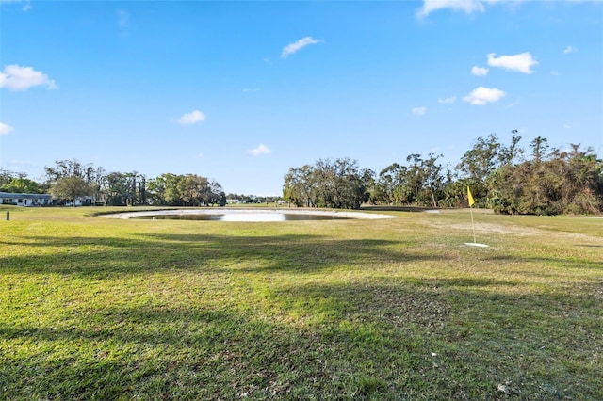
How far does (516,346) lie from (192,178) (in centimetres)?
5769

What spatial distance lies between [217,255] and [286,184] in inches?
1601

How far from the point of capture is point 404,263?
19.1ft

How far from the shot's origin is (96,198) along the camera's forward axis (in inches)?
2350

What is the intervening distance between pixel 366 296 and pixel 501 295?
1.86 meters

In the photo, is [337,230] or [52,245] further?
[337,230]

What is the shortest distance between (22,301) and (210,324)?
247cm

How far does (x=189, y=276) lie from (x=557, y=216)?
2871 cm

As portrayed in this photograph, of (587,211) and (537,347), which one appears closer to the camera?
(537,347)

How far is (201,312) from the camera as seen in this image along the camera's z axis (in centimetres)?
317

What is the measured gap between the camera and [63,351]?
7.75ft

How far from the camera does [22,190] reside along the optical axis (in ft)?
189

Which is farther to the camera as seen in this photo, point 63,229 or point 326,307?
point 63,229

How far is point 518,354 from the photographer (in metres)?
2.41

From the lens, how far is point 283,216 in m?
23.5

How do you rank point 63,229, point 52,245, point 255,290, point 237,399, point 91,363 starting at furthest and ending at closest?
point 63,229
point 52,245
point 255,290
point 91,363
point 237,399

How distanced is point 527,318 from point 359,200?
124 ft

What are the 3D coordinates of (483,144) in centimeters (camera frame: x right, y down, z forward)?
(3065, -942, 4825)

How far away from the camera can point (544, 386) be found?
2006 millimetres

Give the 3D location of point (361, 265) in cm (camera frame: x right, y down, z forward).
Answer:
(116, 126, 554)

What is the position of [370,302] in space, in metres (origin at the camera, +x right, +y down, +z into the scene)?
(0.86, 1.26, 3.55)

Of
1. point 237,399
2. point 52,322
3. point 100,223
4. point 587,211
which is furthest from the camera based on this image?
point 587,211

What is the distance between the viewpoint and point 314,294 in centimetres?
383
